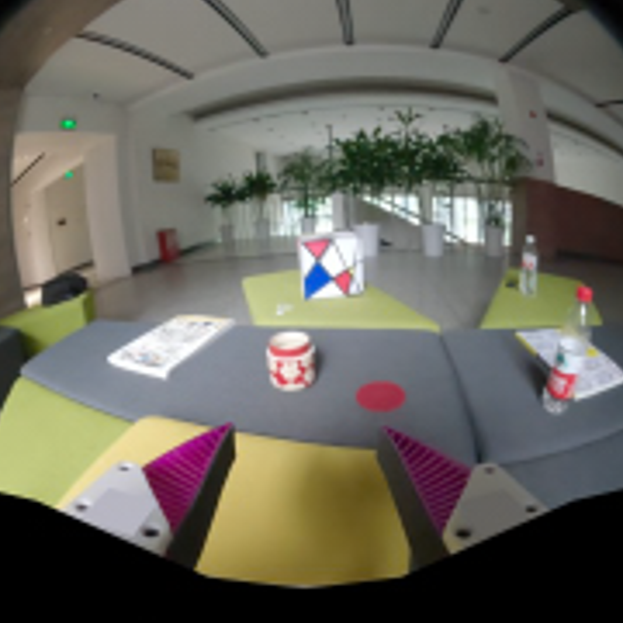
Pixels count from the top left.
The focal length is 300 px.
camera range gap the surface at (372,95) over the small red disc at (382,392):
4.1 m
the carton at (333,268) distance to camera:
1.0 m
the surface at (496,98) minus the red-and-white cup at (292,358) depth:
3.3 m
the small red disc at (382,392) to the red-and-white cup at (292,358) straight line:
0.2 m
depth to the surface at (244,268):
3.8 m
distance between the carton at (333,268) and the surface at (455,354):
0.5 m
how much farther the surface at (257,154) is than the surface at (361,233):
4.8 m
